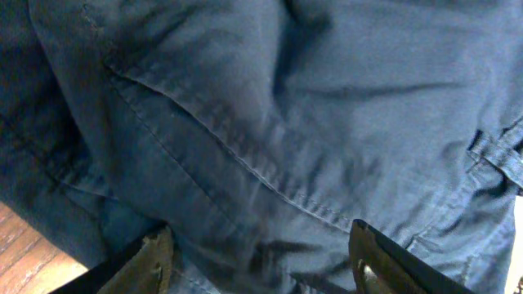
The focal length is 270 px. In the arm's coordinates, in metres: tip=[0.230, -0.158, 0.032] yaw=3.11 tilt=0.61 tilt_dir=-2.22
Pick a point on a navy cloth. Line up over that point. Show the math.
Navy cloth: pixel (270, 131)
Where the gripper would land: (247, 234)
Offset right in the image ≈ 0.009 m
Offset up in the image ≈ 0.041 m
Image right, in the arm's axes = (cos(yaw), sin(yaw)) = (cos(3.11), sin(3.11)) = (-1.000, 0.032)
Image up, in the arm's axes = (-sin(yaw), cos(yaw)) = (-0.032, -1.000)
Move = offset right · image right + offset up · image up = 0.009 · (-1.000, 0.032) + 0.041 · (-0.032, -1.000) = (-0.010, -0.041) m
Goal = tip + move = (0.230, -0.158) + (-0.010, -0.041) = (0.220, -0.199) m
Distance to move = √((-0.010)² + (-0.041)²) = 0.042 m
Lined up before moving (within 0.02 m)? 0.042 ≥ 0.02, so no
